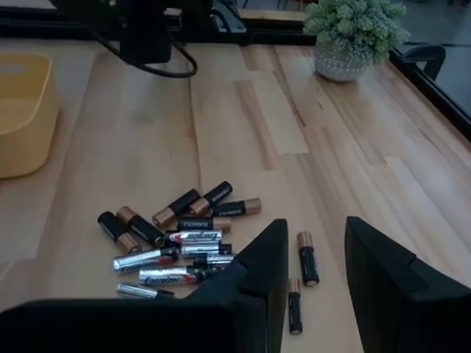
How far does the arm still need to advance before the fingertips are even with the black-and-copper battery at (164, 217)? 165 mm
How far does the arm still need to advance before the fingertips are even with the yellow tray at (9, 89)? 289 mm
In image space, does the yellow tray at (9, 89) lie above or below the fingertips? above
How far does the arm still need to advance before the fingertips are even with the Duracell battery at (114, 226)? 146 mm
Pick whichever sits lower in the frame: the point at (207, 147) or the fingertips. the fingertips
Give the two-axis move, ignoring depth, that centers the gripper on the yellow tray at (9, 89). left by 329 mm / up by 22 mm
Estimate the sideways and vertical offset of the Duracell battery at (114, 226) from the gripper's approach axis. left by 154 mm / down by 80 mm
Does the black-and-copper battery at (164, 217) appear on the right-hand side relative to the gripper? no
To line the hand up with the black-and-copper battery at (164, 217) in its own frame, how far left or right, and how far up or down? left by 116 mm / down by 80 mm
